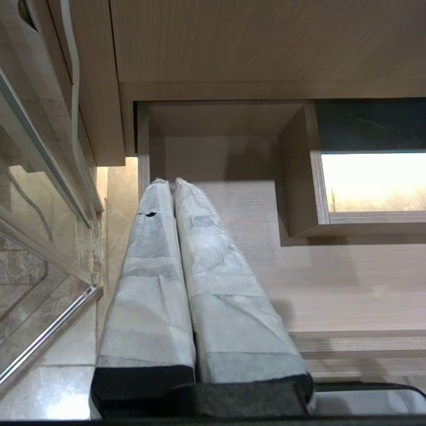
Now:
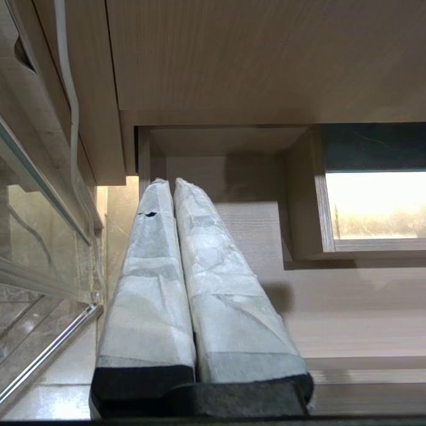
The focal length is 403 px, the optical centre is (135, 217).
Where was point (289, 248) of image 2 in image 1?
[285, 224]
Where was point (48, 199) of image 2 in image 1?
[51, 177]
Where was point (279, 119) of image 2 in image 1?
[274, 93]
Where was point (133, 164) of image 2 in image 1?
[132, 143]
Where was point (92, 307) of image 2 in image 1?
[92, 288]
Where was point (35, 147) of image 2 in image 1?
[37, 114]
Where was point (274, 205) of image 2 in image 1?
[270, 183]
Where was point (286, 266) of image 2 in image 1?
[282, 243]
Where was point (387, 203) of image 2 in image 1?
[382, 182]
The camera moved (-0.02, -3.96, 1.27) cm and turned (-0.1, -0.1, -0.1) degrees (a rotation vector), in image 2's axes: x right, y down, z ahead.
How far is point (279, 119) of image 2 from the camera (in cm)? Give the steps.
In image 1: (274, 93)
Lens distortion: small
With the camera's turn undone = (274, 93) rotated by (0.1, 0.1, 0.1) degrees = (275, 92)
Disparity in y = 92 - 119 = -27 px
Pixels from centre = 92 - 217 = -125 px
Depth = (focal length * move down - pixels from centre * move ahead) / disparity = (403 * (-3.96) - (-125) * 1.27) / (-27) = (-1595.88 - (-158.75)) / (-27) = -1437.13 / (-27) = 53.2 cm
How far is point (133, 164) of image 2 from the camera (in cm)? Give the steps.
In image 1: (132, 143)
Lens distortion: small
With the camera's turn undone = (132, 143) rotated by (0.1, 0.1, 0.1) degrees = (133, 142)
Disparity in y = 142 - 164 = -22 px
Pixels from centre = 142 - 217 = -75 px
Depth = (focal length * move down - pixels from centre * move ahead) / disparity = (403 * (-3.96) - (-75) * 1.27) / (-22) = (-1595.88 - (-95.25)) / (-22) = -1500.63 / (-22) = 68.2 cm
